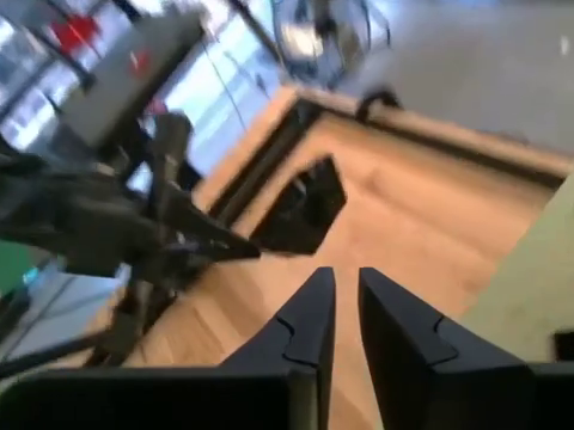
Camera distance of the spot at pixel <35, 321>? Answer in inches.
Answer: approx. 119.4in
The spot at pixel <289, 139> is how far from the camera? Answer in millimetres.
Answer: approx. 724mm
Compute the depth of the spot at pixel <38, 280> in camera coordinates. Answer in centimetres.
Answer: approx. 331.2cm
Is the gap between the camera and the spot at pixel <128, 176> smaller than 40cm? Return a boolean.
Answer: false
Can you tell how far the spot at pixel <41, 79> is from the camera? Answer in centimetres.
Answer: approx. 283.9cm
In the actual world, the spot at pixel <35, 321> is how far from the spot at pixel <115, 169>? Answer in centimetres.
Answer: approx. 265.5cm
